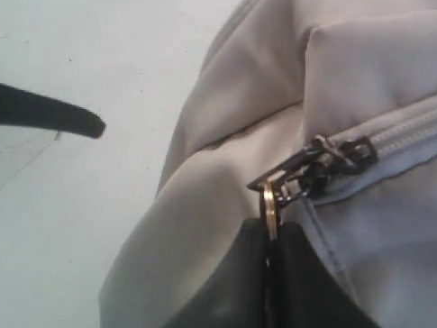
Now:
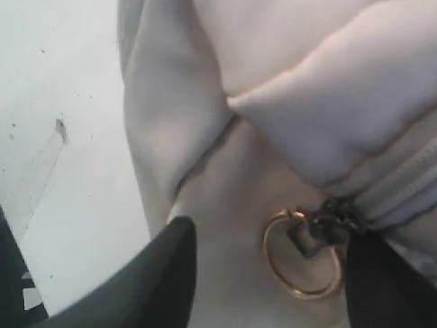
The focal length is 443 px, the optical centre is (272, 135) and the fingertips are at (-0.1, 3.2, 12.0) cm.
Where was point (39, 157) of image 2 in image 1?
[24, 145]
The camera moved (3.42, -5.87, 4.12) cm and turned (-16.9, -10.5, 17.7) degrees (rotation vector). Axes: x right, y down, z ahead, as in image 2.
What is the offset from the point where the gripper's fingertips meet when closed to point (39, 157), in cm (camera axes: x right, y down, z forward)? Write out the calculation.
Same point in image 1: (24, 145)
Lens distortion: small
With the camera's turn undone = (24, 145) rotated by (16.9, 10.5, -17.7) degrees = (113, 77)
Disparity in y = 77 - 157 = -80 px
Pixels from centre = 77 - 135 = -58 px
Depth = (focal length × move down - pixels from centre × move ahead) / disparity = (443 × (-5.87) - (-58) × 4.12) / (-80) = (-2600.41 - (-238.96)) / (-80) = -2361.45 / (-80) = 29.5 cm
Right of the camera = (x - centre x) × depth / focal length = (39 - 272) × 29.5 / 443 = -15.5 cm
Down from the camera = (y - centre y) × depth / focal length = (157 - 135) × 29.5 / 443 = 1.5 cm
Offset = (right, down, depth) - fingertips = (-15.5, 1.5, 29.5) - (-0.1, 3.2, 12.0) = (-15.4, -1.7, 17.5) cm
Between the fingers? no
